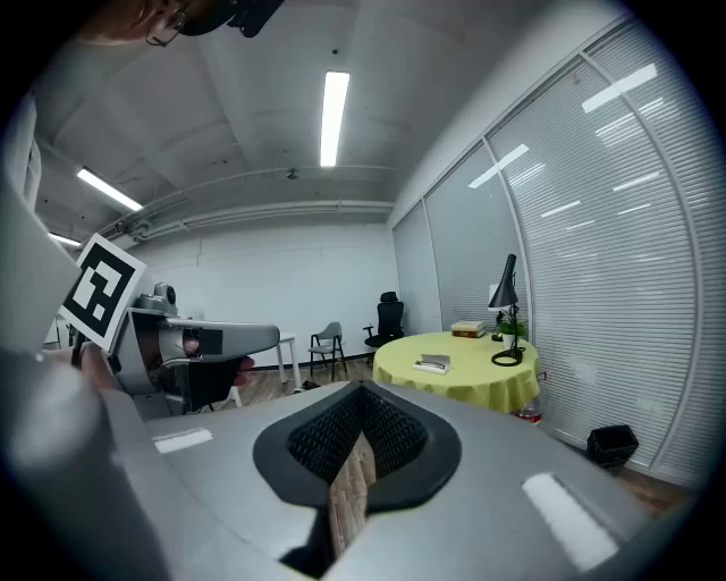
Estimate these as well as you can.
Operator: Along the viewing direction, how far away is point (244, 215) (feet)?
Robot: 8.0 ft
Operator: Quick one: depth of point (286, 220) (feet)?
Robot: 10.0 ft
Operator: When you look at this picture and think about how far things are from the camera, which would you say is nearer, point (355, 419) or point (407, 199)?
Robot: point (355, 419)
